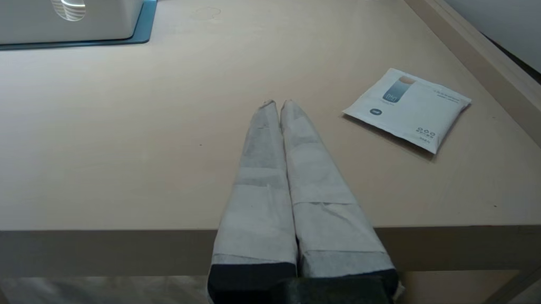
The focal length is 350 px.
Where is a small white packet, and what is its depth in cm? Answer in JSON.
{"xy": [407, 105], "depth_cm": 38.4}
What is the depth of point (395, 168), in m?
0.323
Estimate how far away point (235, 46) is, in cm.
48.9
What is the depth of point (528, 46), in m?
0.439
